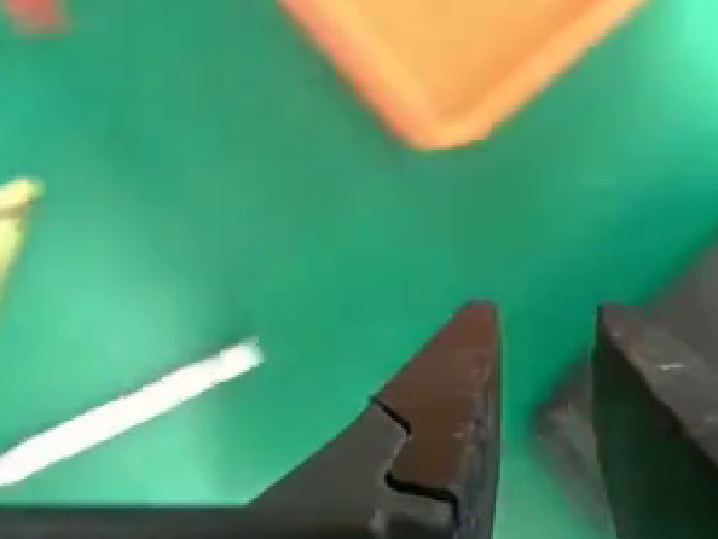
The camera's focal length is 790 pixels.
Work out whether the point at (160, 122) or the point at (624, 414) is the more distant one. point at (160, 122)
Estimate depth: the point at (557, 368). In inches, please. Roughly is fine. 9
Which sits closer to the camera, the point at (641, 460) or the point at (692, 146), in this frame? point at (641, 460)
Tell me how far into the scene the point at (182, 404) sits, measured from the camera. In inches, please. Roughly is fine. 9
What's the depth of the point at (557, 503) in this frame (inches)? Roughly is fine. 9
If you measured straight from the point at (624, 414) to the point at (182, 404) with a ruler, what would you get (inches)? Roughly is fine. 7
